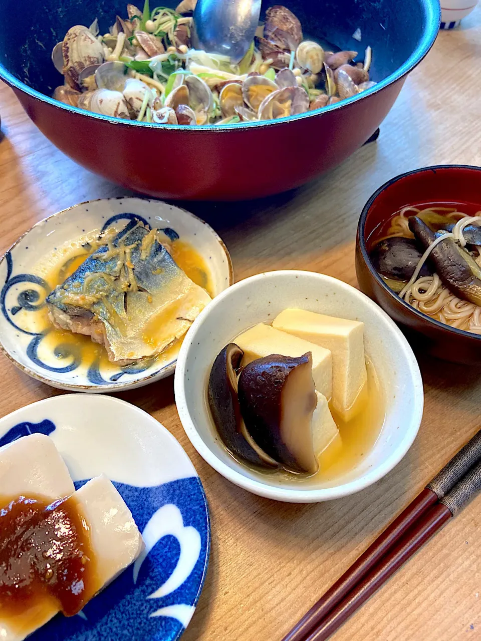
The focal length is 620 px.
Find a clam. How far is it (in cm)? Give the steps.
Pixel: (79, 53)
Opposite edges: (72, 87), (86, 27)
Apparent span = sqrt((86 - 72)^2 + (87 - 27)^2) = 62 px
Real span: about 4.2 cm
Depth = focal length * real span / apparent span = 620 * 4.2 / 62 = 42.0 cm
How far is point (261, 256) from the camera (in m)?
0.409
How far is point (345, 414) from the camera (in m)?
0.319
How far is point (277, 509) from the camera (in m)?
0.312
